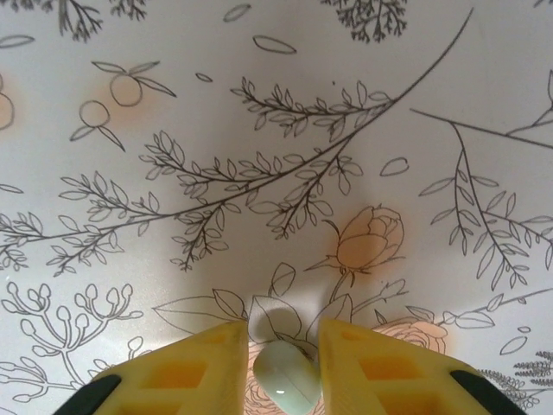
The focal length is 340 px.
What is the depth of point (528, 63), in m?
0.074
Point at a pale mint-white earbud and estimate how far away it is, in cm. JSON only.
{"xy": [289, 378], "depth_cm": 9.2}
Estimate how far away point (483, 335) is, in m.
0.099
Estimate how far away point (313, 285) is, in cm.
9.1
